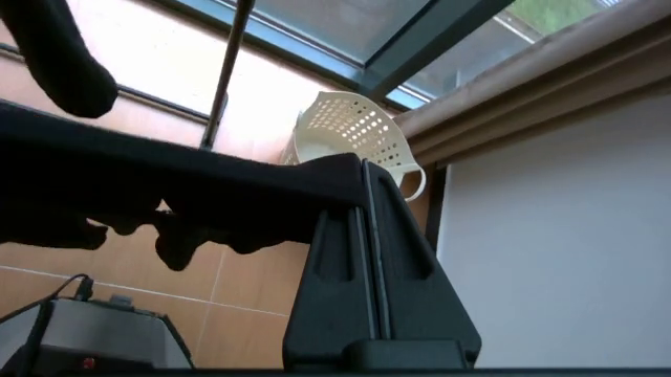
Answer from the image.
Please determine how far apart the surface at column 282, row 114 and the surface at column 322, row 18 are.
0.39 meters
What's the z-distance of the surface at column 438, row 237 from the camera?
1.50 meters
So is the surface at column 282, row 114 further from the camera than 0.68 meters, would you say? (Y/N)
Y
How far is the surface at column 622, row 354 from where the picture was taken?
0.82 meters
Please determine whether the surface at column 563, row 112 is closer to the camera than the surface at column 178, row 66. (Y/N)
Y
